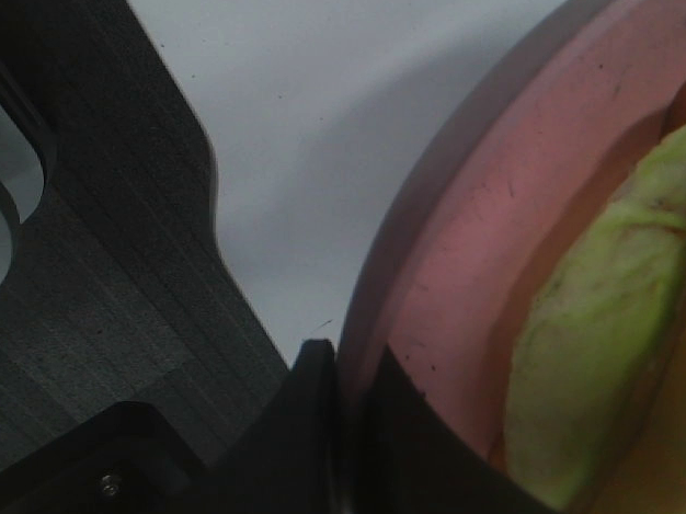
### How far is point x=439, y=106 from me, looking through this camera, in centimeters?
27.6 cm.

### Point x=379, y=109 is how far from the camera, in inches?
10.5 in.

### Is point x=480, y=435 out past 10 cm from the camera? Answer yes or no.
Yes.

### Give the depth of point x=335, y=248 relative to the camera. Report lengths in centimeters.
28.8 cm.

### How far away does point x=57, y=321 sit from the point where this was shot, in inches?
42.1 in.

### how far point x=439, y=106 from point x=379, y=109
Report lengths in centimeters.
3.3 cm.

